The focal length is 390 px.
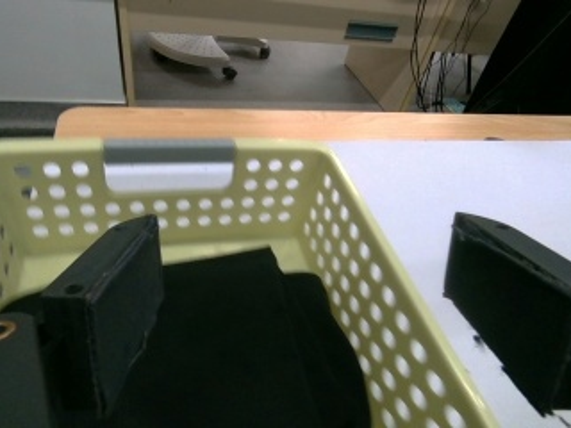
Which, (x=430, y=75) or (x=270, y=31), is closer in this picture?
(x=270, y=31)

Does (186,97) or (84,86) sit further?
(186,97)

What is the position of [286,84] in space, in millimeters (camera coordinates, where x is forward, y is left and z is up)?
(1820, 0, 608)

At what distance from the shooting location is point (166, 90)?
157.9cm

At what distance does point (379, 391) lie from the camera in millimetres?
209

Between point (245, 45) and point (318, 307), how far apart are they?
202.2 centimetres

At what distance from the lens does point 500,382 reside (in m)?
0.26

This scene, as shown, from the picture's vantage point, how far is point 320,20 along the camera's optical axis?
1382 mm

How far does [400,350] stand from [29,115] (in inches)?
57.64

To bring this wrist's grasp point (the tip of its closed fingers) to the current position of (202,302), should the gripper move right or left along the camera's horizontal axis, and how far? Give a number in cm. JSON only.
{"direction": "left", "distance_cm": 5.0}

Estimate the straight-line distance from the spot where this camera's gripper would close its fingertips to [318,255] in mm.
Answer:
163

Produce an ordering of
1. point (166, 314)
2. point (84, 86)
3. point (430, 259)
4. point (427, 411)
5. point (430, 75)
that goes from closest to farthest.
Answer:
point (427, 411)
point (166, 314)
point (430, 259)
point (84, 86)
point (430, 75)

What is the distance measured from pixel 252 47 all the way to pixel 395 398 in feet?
6.82

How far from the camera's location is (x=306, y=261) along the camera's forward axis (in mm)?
291

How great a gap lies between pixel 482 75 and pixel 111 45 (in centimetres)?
134.1

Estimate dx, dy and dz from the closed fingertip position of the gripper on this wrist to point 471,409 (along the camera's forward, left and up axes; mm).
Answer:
(41, -70, -69)

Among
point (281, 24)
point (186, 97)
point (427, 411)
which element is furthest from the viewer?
point (186, 97)

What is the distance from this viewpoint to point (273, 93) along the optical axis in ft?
5.71

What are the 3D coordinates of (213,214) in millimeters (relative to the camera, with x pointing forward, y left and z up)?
(272, 52, -1)

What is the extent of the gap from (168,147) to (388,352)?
0.17 metres

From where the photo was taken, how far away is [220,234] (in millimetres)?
285

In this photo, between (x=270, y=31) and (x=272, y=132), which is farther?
(x=270, y=31)

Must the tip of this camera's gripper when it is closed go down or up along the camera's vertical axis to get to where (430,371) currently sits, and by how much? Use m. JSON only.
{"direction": "down", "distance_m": 0.062}

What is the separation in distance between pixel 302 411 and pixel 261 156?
15.0 centimetres

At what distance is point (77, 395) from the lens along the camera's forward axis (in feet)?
0.21

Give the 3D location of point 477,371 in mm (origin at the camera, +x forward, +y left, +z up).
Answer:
(261, -125, -104)

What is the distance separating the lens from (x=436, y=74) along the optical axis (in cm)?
173.1
